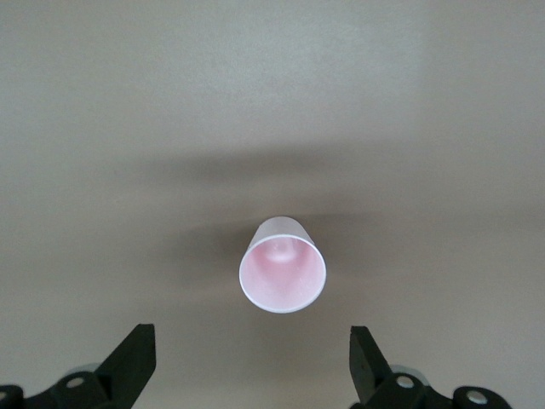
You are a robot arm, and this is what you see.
The sideways correction needed to align the end effector with the pink cup is 1.9 cm to the right.
The fingertips would draw level with the pink cup after a forward move of 19.5 cm.
